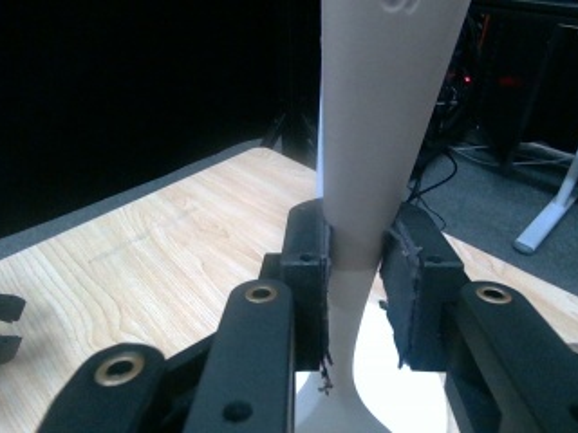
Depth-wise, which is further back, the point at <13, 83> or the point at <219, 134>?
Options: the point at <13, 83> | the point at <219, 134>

the point at <219, 134>

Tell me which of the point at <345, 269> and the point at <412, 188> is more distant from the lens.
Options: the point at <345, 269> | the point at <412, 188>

the point at <412, 188>

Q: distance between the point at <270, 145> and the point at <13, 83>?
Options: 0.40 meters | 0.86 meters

0.86 meters

